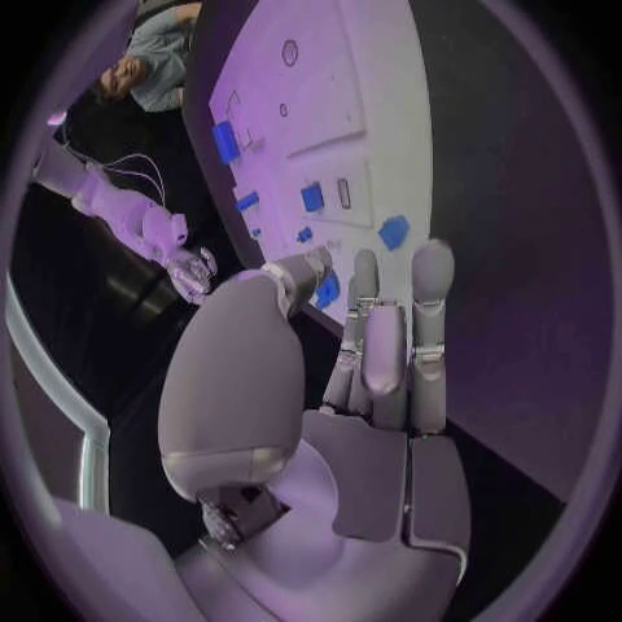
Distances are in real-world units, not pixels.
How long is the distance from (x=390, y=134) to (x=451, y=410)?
29.8 cm

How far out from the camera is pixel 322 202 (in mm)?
178

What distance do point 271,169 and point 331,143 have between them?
12.2 cm

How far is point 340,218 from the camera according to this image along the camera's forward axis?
17.7 cm

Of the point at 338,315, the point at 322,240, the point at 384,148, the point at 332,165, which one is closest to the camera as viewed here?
the point at 384,148

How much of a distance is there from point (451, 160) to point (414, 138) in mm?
29

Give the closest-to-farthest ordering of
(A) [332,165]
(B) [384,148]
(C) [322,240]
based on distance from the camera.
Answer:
(B) [384,148] → (A) [332,165] → (C) [322,240]

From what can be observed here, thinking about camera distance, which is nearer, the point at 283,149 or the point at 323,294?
the point at 283,149

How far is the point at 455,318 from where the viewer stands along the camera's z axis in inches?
5.50

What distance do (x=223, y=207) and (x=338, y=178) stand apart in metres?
0.527

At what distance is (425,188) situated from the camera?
0.104 meters

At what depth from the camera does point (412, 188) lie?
11.1 centimetres

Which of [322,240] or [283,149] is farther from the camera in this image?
[322,240]

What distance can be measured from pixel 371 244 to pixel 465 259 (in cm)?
9.5

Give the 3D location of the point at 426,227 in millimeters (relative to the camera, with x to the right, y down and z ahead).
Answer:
(94, -56, 120)

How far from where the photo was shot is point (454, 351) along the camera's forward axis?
15.8cm

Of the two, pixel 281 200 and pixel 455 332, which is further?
pixel 281 200

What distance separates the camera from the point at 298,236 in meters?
0.243

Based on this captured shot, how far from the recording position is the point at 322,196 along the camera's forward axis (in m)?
0.175

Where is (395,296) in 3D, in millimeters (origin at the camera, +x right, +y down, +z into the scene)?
(94, -14, 185)

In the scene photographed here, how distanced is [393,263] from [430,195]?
7.1 centimetres

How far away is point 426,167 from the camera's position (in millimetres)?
94

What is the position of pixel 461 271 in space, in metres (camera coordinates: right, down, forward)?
(0.125, -0.027, 0.114)
